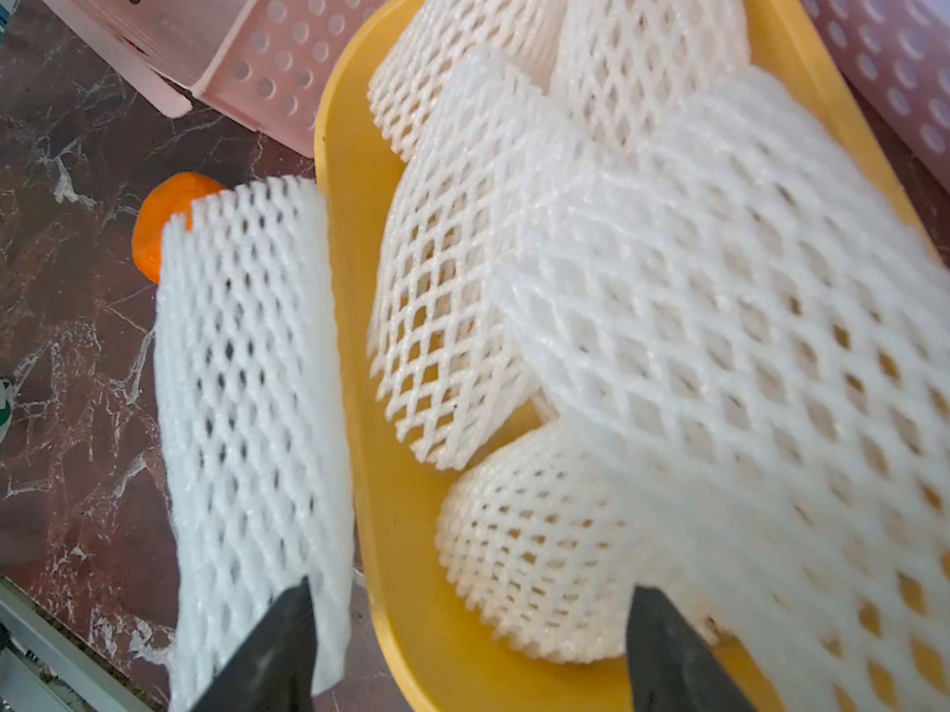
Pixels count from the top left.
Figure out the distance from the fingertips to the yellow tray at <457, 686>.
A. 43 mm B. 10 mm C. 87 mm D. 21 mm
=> C
